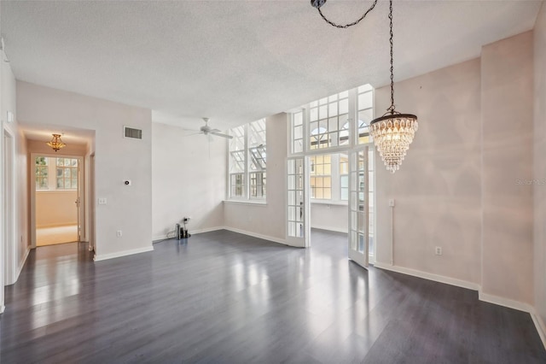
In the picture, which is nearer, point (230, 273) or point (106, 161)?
point (230, 273)

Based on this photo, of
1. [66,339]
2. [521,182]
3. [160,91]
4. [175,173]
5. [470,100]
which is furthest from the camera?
[175,173]

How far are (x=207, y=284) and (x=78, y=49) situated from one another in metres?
3.51

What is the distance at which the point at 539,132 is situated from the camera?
2.40m

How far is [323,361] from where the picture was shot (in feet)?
6.27

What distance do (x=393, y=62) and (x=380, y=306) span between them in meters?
3.19

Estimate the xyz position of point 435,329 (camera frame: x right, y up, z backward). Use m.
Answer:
(1.64, -1.48, -2.35)

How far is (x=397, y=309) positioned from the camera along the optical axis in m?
2.71

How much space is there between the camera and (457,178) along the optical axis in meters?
3.29

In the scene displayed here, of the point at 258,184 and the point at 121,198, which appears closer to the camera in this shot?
the point at 121,198

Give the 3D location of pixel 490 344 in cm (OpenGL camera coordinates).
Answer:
(199, -149, -213)

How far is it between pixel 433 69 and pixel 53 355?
5481 mm

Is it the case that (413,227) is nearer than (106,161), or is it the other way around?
(413,227)

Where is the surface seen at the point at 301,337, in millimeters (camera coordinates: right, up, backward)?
(271, -1478, -2209)

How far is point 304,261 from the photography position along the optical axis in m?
4.45

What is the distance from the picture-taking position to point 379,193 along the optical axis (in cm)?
407

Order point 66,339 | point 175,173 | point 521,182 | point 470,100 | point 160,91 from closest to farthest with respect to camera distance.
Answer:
point 66,339 → point 521,182 → point 470,100 → point 160,91 → point 175,173

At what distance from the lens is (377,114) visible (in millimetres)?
4047

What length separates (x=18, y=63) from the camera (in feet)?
10.5

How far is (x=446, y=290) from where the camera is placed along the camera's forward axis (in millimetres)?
3164

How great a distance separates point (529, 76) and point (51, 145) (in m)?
8.32

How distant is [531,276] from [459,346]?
1.44m

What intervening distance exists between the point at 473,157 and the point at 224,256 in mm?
4444
